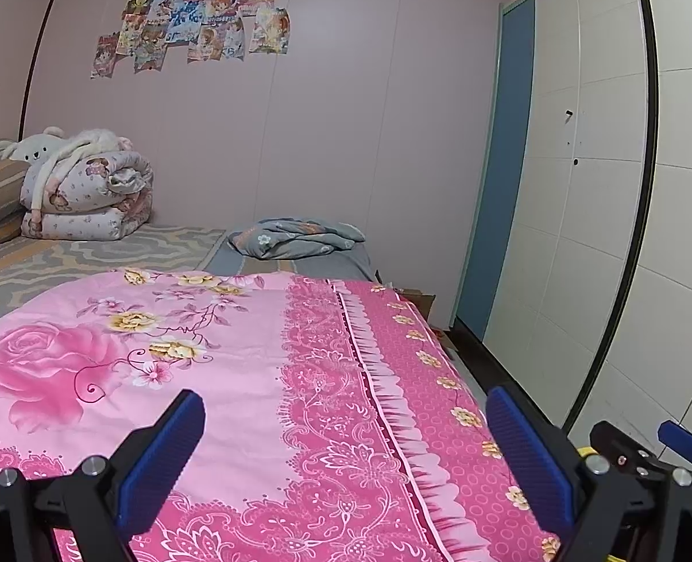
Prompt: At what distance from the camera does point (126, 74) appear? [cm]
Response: 148.1 centimetres

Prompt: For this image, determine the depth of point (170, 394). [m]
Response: 0.419 metres

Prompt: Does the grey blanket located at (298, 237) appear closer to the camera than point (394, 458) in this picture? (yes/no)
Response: No

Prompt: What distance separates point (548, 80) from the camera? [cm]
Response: 119.2 centimetres

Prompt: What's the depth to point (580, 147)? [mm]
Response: 1037 millimetres

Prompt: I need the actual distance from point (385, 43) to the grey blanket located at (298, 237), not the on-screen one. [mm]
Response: 1191 millimetres

